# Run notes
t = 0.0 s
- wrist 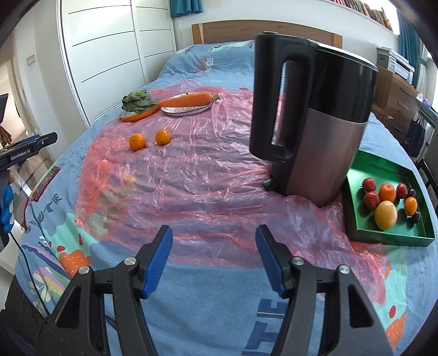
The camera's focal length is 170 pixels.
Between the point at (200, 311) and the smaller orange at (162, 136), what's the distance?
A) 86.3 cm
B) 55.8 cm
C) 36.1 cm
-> C) 36.1 cm
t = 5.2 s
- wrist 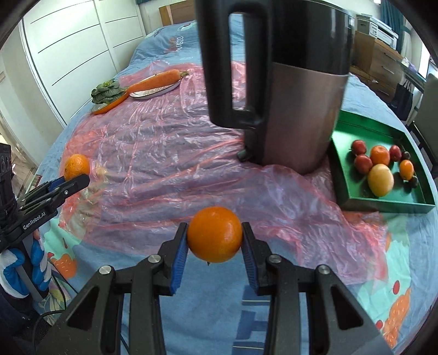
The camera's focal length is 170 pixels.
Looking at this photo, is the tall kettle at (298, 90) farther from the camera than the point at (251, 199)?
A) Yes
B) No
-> B) No
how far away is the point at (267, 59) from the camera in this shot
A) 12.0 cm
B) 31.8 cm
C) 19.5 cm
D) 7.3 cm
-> A) 12.0 cm
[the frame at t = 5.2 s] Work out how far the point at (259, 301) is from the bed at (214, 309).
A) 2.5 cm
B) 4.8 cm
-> B) 4.8 cm
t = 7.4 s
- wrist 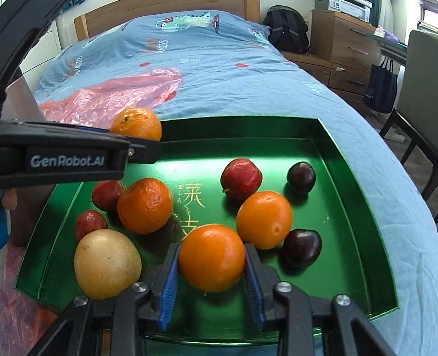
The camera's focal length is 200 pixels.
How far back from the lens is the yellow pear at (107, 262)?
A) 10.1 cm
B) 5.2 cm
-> A) 10.1 cm
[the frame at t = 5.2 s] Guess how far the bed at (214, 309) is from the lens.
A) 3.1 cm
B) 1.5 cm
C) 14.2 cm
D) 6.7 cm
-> C) 14.2 cm
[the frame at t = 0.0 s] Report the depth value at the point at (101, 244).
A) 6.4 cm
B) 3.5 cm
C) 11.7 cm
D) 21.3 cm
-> D) 21.3 cm
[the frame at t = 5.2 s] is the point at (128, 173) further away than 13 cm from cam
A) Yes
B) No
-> A) Yes
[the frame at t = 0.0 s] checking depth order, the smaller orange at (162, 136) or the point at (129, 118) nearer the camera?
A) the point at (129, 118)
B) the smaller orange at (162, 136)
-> B) the smaller orange at (162, 136)
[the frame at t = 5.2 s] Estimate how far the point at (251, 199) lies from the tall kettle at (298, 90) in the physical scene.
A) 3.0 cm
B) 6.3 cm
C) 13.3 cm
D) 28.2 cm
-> C) 13.3 cm
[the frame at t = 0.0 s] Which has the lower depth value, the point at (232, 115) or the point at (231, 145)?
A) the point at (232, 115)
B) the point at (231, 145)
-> B) the point at (231, 145)
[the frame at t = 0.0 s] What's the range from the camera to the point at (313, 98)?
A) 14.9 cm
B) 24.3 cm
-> A) 14.9 cm
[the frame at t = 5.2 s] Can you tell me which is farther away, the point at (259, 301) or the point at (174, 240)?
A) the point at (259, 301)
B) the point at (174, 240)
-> A) the point at (259, 301)
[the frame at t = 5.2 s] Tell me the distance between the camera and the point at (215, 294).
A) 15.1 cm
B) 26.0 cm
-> A) 15.1 cm
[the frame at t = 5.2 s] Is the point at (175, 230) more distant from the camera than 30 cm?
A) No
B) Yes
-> A) No
